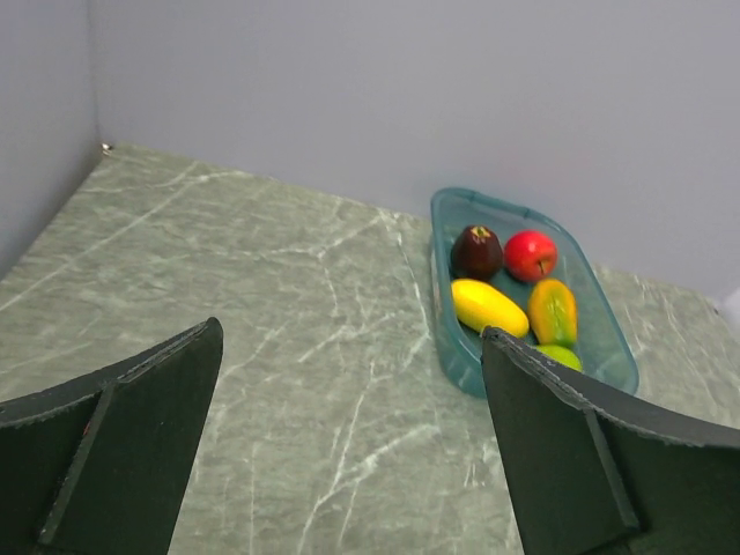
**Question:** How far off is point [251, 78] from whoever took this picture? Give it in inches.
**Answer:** 24.3 inches.

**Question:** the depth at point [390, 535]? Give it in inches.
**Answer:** 15.6 inches.

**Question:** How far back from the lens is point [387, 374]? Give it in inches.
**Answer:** 20.5 inches.

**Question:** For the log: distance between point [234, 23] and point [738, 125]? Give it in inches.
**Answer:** 28.8 inches.

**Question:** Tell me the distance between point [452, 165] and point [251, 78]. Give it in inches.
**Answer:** 12.7 inches.

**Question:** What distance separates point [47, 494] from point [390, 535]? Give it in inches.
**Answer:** 15.2 inches.

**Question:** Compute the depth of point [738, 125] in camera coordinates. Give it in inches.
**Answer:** 26.2 inches.

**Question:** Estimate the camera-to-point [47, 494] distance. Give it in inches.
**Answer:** 2.8 inches.

